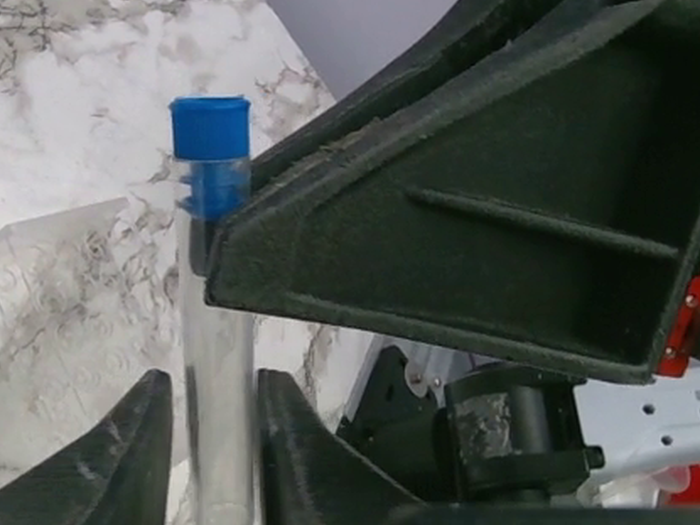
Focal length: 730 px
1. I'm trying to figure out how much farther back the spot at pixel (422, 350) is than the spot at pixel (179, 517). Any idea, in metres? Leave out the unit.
0.251
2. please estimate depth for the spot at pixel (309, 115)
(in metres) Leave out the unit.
0.611
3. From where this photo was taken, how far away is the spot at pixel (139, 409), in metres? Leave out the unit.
0.112
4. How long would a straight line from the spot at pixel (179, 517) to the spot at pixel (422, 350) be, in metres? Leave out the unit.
0.297
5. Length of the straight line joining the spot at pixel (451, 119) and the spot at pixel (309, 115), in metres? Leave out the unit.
0.503
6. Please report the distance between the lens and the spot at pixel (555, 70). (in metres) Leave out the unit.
0.121
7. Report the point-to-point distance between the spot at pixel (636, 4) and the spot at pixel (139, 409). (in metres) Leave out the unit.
0.100
